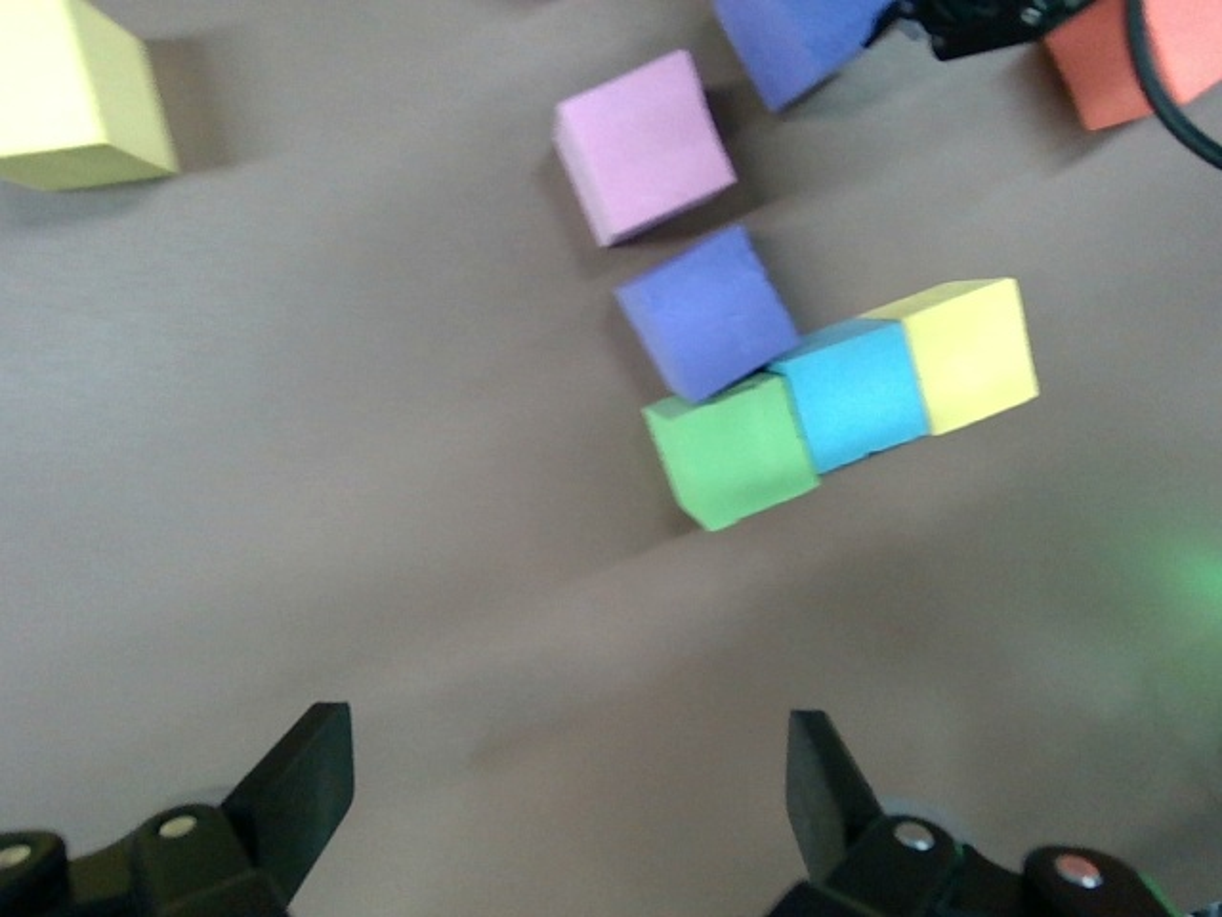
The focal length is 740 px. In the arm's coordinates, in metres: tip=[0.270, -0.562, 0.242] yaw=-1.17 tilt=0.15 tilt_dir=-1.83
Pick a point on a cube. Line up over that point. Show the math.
Cube: at (642, 153)
Spot straight below the gripper: (544, 499)
Error right in the image ≈ 0.047 m
Error up in the image ≈ 0.167 m
Image right, in the arm's axes = (cos(yaw), sin(yaw)) = (cos(-1.17), sin(-1.17)) = (0.390, -0.921)
Image up, in the arm's axes = (-sin(yaw), cos(yaw)) = (0.921, 0.390)
Move = error right · image right + error up · image up = 0.047 · (0.390, -0.921) + 0.167 · (0.921, 0.390) = (0.172, 0.022) m
New position = tip + move = (0.270, -0.562) + (0.172, 0.022) = (0.442, -0.540) m
Length of the move = √(0.172² + 0.022²) = 0.173 m
Lined up before the move (within 0.02 m)? 0.173 ≥ 0.02, so no
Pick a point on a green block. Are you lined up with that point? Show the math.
Green block: at (736, 459)
Spot straight below the gripper: (544, 499)
Error right in the image ≈ 0.091 m
Error up in the image ≈ 0.029 m
Image right, in the arm's axes = (cos(yaw), sin(yaw)) = (cos(-1.17), sin(-1.17)) = (0.390, -0.921)
Image up, in the arm's axes = (-sin(yaw), cos(yaw)) = (0.921, 0.390)
Move = error right · image right + error up · image up = 0.091 · (0.390, -0.921) + 0.029 · (0.921, 0.390) = (0.062, -0.073) m
New position = tip + move = (0.270, -0.562) + (0.062, -0.073) = (0.332, -0.635) m
Length of the move = √(0.062² + (-0.073)²) = 0.096 m
Lined up (within 0.02 m)? 0.096 ≥ 0.02, so no
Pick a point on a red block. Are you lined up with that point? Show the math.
Red block: at (1089, 46)
Spot straight below the gripper: (544, 499)
Error right in the image ≈ 0.283 m
Error up in the image ≈ 0.229 m
Image right, in the arm's axes = (cos(yaw), sin(yaw)) = (cos(-1.17), sin(-1.17)) = (0.390, -0.921)
Image up, in the arm's axes = (-sin(yaw), cos(yaw)) = (0.921, 0.390)
Move = error right · image right + error up · image up = 0.283 · (0.390, -0.921) + 0.229 · (0.921, 0.390) = (0.321, -0.171) m
New position = tip + move = (0.270, -0.562) + (0.321, -0.171) = (0.591, -0.733) m
Length of the move = √(0.321² + (-0.171)²) = 0.364 m
Lined up (within 0.02 m)? 0.364 ≥ 0.02, so no
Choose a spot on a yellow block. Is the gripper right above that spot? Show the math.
Yellow block: at (83, 123)
Spot straight below the gripper: (544, 499)
Error right in the image ≈ -0.179 m
Error up in the image ≈ 0.177 m
Image right, in the arm's axes = (cos(yaw), sin(yaw)) = (cos(-1.17), sin(-1.17)) = (0.390, -0.921)
Image up, in the arm's axes = (-sin(yaw), cos(yaw)) = (0.921, 0.390)
Move = error right · image right + error up · image up = -0.179 · (0.390, -0.921) + 0.177 · (0.921, 0.390) = (0.093, 0.234) m
New position = tip + move = (0.270, -0.562) + (0.093, 0.234) = (0.363, -0.328) m
Length of the move = √(0.093² + 0.234²) = 0.252 m
Lined up (within 0.02 m)? 0.252 ≥ 0.02, so no
